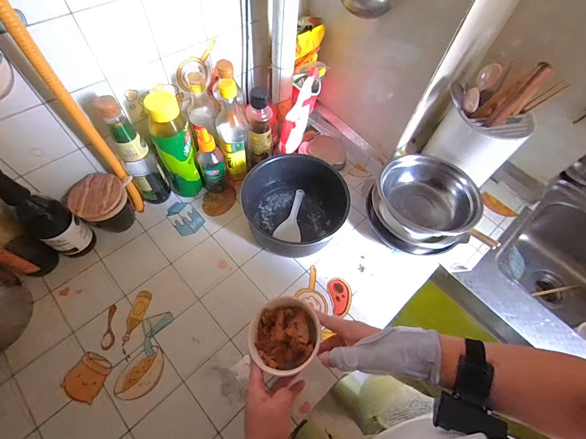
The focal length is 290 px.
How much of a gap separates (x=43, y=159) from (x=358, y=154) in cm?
64.8

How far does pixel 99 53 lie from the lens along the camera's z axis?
460 mm

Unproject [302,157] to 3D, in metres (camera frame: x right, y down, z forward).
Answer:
(0.020, -0.136, 0.646)

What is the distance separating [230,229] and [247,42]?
1.313 ft

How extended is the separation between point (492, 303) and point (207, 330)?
1.889 feet

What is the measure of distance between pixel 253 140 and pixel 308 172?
5.49 inches

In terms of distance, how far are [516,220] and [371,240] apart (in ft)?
1.262

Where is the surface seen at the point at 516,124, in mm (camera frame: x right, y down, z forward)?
(441, -188, 581)

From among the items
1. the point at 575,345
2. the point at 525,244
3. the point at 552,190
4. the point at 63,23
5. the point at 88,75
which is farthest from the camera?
the point at 525,244

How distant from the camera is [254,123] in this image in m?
0.601

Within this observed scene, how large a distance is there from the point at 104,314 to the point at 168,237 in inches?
7.20

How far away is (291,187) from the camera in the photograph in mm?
710

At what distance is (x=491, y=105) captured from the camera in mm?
591

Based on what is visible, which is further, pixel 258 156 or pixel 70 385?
pixel 258 156

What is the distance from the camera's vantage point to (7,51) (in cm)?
38.5

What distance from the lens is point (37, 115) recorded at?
45.6 centimetres

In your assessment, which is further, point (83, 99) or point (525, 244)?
point (525, 244)

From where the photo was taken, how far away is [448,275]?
645 mm

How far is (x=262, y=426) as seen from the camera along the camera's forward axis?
368mm

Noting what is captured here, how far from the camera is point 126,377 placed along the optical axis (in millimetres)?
501

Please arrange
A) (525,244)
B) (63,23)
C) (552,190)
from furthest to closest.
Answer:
1. (525,244)
2. (552,190)
3. (63,23)

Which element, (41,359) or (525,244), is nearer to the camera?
(41,359)

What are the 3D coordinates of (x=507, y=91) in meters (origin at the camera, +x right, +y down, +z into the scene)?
(0.402, -0.239, 0.549)
